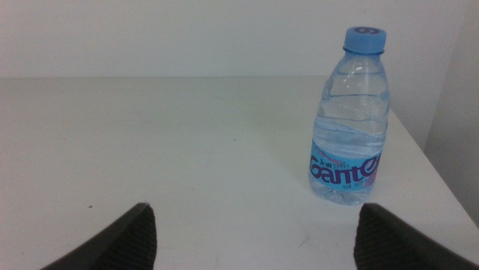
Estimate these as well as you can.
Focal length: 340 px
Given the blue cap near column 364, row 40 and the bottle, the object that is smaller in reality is the blue cap.
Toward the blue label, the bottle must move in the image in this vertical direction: down.
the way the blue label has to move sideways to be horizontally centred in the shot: left.
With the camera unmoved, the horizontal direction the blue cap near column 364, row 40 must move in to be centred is left.
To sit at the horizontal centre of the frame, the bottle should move left.
